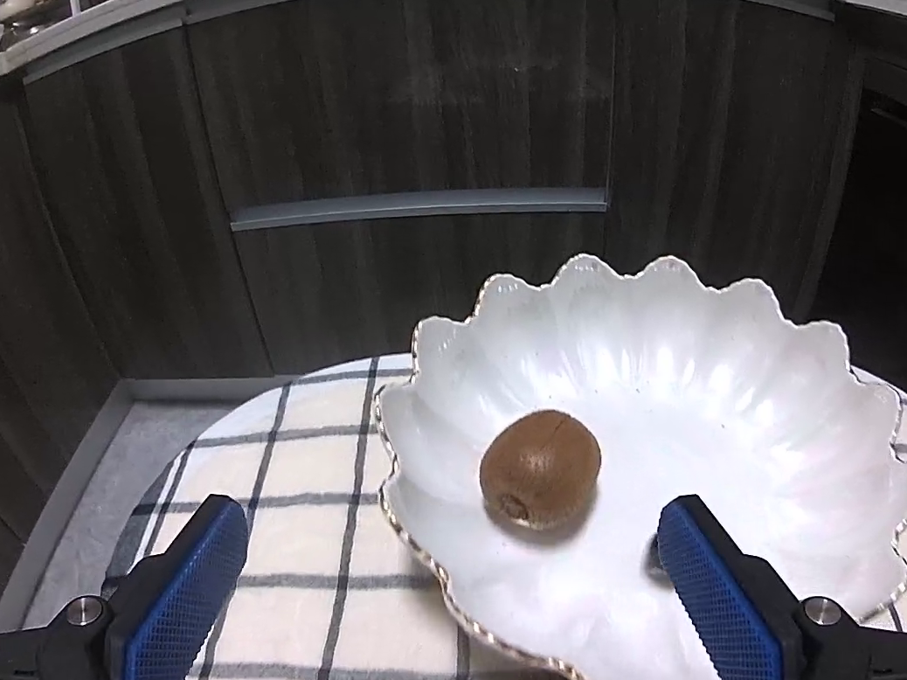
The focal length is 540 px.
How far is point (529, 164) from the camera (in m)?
0.738
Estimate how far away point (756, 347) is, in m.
0.315
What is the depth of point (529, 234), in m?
0.800
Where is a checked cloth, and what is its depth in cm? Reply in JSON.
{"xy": [328, 632], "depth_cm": 23.3}
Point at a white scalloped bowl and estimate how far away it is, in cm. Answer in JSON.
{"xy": [722, 405], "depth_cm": 31.9}
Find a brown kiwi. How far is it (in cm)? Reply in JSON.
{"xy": [540, 470], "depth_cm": 24.3}
